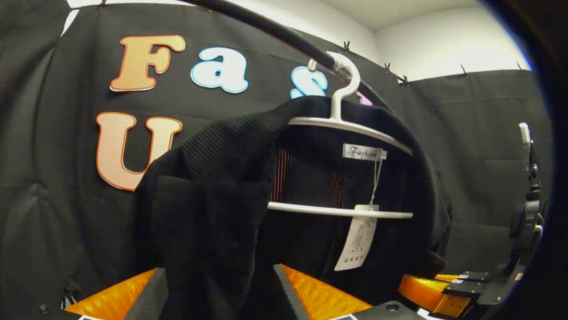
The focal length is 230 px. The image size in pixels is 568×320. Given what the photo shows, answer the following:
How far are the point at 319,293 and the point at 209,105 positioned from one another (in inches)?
30.96

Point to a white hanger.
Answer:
[342,124]

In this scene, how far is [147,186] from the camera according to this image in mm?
190

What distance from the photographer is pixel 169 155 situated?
0.659 ft

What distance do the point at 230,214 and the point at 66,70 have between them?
0.949m

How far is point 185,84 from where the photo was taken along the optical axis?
0.730 meters

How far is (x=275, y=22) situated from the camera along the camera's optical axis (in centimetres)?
15.7

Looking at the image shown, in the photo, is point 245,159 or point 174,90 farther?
point 174,90

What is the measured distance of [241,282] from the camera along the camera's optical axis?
0.176m

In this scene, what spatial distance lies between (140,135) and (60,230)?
0.546m

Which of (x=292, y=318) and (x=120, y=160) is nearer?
(x=292, y=318)

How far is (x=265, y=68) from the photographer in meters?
0.874

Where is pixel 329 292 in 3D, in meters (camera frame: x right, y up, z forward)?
(0.032, -0.081, 0.103)

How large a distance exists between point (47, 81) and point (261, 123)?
91.5 centimetres

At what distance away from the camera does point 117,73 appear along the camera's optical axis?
24.11 inches

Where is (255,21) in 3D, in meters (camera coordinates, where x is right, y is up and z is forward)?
(-0.013, 0.126, 0.148)

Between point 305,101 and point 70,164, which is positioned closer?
point 305,101

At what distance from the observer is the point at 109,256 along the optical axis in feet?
1.948
